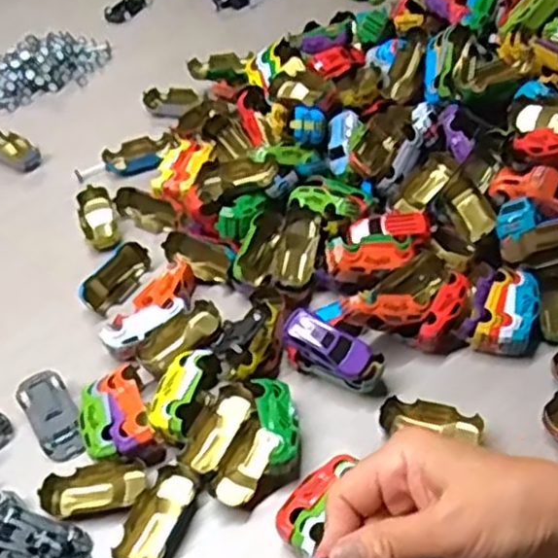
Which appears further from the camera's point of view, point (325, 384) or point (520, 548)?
point (325, 384)

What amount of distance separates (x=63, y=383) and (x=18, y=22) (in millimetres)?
543

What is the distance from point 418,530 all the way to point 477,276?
0.827 ft

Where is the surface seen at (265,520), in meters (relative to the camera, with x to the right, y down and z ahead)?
(-0.008, 0.147, 0.418)

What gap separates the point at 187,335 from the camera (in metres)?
0.514

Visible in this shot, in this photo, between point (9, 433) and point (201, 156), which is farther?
point (201, 156)

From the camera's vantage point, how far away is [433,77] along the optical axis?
0.610m

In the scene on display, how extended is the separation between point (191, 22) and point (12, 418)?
0.526 meters

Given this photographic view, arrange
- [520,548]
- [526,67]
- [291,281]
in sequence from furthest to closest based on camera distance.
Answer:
[526,67], [291,281], [520,548]

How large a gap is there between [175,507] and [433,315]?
21.0cm

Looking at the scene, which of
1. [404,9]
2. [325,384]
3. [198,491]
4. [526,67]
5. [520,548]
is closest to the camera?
[520,548]

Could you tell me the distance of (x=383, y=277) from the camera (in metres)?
0.502

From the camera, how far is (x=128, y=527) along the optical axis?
0.414 metres

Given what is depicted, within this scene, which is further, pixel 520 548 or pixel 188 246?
pixel 188 246

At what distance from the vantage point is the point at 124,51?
0.818 metres

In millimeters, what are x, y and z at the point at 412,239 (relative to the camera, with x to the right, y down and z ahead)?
(100, -29, 527)

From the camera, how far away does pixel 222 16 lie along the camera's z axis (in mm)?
844

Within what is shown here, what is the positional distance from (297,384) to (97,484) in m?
0.145

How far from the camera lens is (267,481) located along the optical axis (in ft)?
1.396

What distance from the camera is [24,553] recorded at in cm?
40.7

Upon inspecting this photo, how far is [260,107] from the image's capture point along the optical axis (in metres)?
0.656

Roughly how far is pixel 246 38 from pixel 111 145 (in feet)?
0.698

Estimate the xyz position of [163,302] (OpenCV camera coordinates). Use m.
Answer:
(-0.082, 0.018, 0.515)
